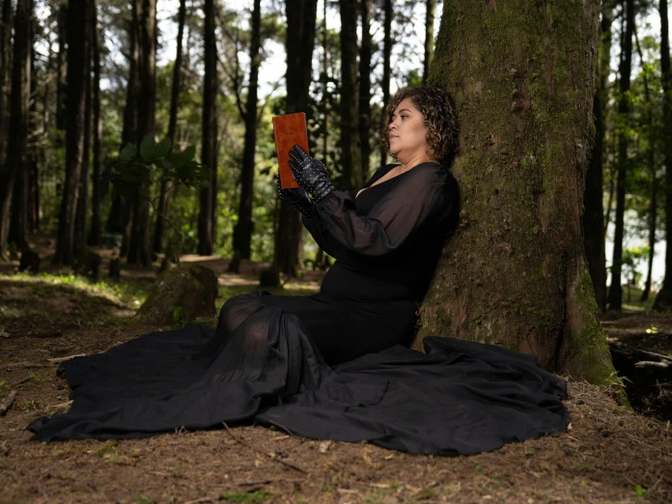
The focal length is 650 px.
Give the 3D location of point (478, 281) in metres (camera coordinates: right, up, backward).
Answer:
(0.94, -0.19, -4.24)

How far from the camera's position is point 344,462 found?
9.54 feet

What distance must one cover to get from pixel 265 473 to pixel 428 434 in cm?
82

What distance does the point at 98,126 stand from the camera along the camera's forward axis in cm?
2028

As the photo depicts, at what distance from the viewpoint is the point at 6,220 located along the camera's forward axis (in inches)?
514

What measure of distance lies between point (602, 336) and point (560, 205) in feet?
3.03

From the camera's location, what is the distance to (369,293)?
424cm

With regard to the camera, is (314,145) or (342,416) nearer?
(342,416)

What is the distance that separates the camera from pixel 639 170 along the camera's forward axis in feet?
56.7

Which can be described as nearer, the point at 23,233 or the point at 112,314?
the point at 112,314

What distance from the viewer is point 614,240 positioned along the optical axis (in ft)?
59.6

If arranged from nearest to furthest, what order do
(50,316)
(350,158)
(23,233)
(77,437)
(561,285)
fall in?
(77,437)
(561,285)
(50,316)
(350,158)
(23,233)

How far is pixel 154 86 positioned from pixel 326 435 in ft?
43.8

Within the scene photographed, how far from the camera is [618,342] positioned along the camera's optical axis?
20.4 ft

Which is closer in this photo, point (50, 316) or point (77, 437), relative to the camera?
point (77, 437)

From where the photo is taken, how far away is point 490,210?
427cm

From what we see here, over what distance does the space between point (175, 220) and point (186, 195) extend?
137 centimetres

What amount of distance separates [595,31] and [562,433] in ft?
9.34

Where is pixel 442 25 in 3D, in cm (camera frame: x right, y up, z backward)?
(78, 166, -471)

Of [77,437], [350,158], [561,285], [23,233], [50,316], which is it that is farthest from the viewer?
[23,233]

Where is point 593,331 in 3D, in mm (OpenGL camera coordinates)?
(1705, -528, -4260)

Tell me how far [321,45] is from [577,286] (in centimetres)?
2333

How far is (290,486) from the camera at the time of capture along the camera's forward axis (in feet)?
8.77
